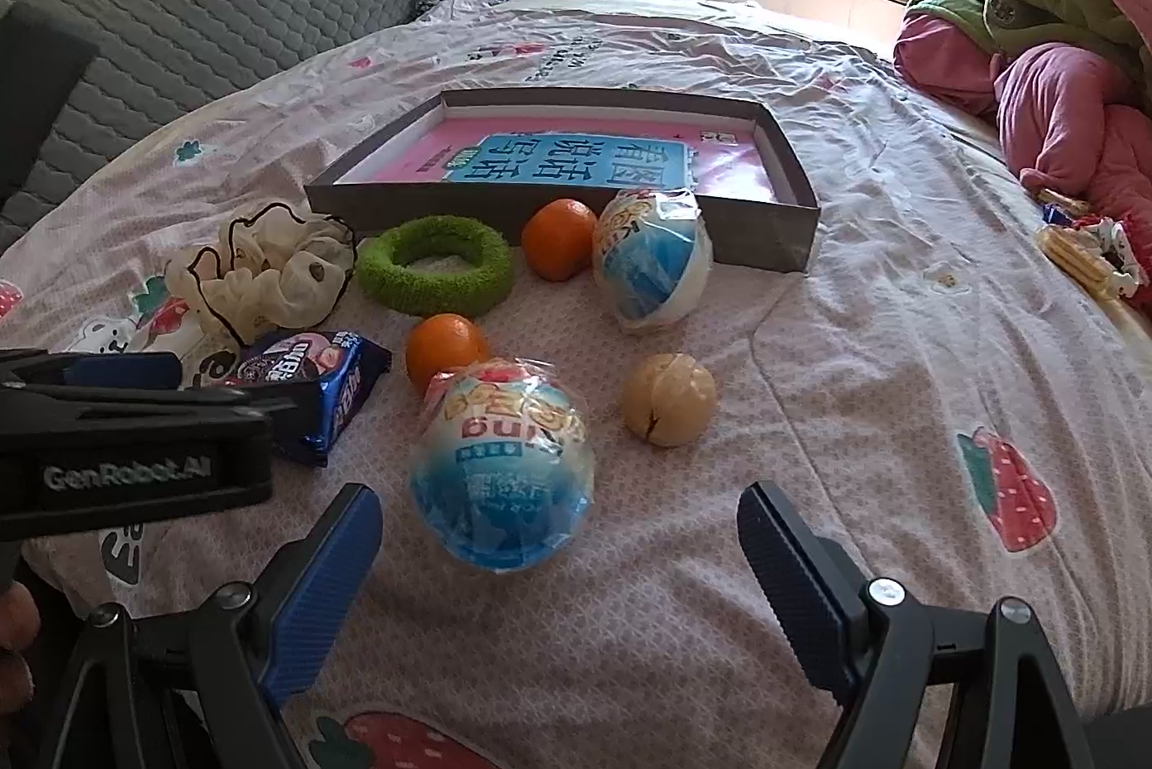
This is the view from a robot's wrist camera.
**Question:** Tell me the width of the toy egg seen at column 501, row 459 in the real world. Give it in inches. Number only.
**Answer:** 1.9

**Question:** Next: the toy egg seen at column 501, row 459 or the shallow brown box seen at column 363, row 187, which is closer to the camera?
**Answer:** toy egg

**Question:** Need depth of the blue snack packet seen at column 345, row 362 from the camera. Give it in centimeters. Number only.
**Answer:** 18.7

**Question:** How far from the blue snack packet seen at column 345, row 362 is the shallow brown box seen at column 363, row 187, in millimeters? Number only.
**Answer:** 132

